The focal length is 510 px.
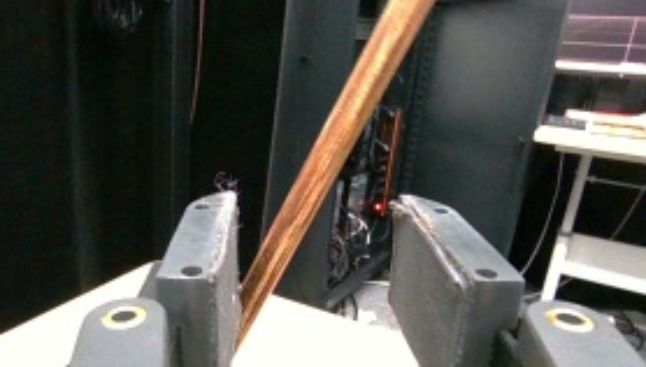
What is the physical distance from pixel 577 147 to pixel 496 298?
136.1cm

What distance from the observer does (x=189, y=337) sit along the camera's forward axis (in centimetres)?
7.3

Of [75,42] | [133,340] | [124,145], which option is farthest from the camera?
[124,145]

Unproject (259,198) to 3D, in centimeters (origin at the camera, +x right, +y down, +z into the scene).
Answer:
(-18.6, 4.4, 144.5)

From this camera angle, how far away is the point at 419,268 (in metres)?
0.09

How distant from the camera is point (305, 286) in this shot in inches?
65.73

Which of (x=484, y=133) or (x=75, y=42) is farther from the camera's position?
(x=484, y=133)

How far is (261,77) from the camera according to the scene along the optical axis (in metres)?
1.37

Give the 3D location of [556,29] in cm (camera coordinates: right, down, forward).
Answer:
(61.5, -40.7, 143.4)

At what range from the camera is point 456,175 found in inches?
70.51

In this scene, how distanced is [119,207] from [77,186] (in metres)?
0.16

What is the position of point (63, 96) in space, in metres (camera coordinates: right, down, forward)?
(-0.627, -0.212, 1.183)

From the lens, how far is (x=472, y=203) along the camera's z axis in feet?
5.62

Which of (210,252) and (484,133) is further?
(484,133)

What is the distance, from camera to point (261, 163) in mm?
1421

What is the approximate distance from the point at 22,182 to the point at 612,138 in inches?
57.90

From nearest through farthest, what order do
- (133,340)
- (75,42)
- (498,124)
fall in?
(133,340) → (75,42) → (498,124)

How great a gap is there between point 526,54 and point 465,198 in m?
0.48

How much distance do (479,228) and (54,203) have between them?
1276mm

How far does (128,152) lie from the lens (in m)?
1.39

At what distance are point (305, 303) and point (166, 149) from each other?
682mm

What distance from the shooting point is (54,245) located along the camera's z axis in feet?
4.05

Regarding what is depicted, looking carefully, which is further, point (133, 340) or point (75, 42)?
point (75, 42)
